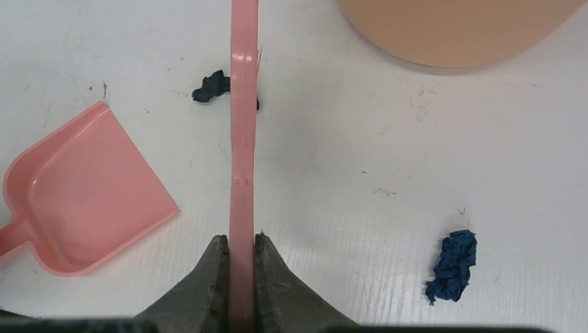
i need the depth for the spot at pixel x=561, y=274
32.9 centimetres from the camera.

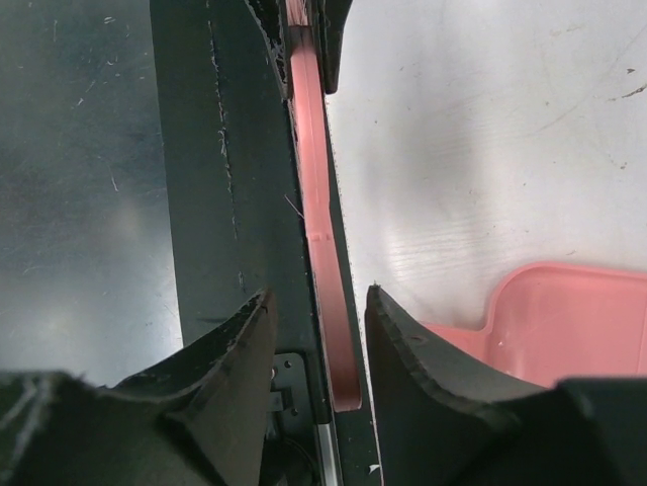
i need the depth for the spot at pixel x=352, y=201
36.7 centimetres from the camera.

